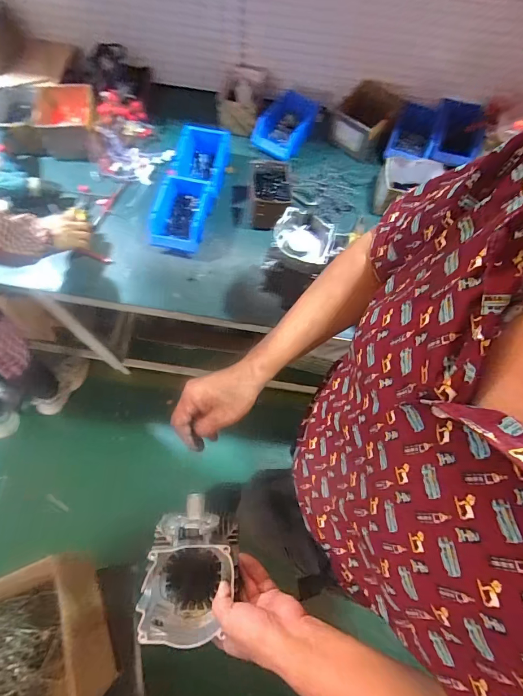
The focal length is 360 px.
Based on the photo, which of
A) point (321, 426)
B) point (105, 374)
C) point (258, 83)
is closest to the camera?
point (321, 426)

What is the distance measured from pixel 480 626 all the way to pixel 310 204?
37.70 inches

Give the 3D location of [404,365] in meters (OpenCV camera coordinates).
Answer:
(0.104, 0.013, 0.263)

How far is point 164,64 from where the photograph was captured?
1080mm

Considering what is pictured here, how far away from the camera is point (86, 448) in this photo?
1.519 metres

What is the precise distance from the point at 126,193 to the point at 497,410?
3.386ft

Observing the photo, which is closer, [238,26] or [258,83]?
[238,26]

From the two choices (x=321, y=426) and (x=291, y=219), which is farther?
(x=291, y=219)

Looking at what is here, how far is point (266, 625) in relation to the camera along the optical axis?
1.279 ft

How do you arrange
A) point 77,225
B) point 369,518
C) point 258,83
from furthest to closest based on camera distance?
point 258,83, point 77,225, point 369,518

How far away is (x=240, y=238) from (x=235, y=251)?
0.041m

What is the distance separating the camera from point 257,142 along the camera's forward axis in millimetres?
1021

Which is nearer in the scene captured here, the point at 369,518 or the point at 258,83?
the point at 369,518

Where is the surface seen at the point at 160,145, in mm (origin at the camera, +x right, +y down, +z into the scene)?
(-312, -623, 1109)

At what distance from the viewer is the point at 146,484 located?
1.546 metres

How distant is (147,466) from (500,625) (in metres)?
1.532

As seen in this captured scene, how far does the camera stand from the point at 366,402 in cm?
30.7

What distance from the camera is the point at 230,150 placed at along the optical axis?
1.033 m

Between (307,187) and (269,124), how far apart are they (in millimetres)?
241

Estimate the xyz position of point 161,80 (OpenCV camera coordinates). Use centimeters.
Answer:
(-31.1, -83.2, 111.9)

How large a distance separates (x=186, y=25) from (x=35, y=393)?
1348mm

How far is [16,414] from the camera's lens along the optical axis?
141.7cm

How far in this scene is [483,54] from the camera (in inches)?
33.83
